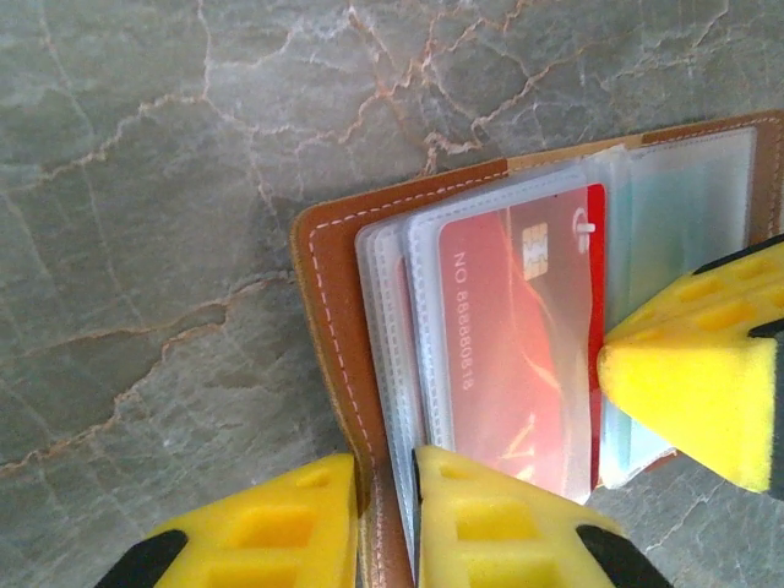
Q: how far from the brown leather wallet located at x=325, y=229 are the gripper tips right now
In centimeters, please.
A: It's 5 cm.
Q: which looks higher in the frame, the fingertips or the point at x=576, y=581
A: The fingertips are higher in the frame.
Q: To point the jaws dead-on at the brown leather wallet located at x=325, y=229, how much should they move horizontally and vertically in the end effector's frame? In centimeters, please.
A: Move the gripper 1 cm to the left and 4 cm up.
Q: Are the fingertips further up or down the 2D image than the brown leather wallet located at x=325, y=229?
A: In the 2D image, the fingertips appear further down.
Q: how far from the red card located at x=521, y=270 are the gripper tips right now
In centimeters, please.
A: It's 5 cm.
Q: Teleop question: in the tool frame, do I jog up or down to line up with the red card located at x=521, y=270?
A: In the tool frame, the vertical direction toward the red card located at x=521, y=270 is up.
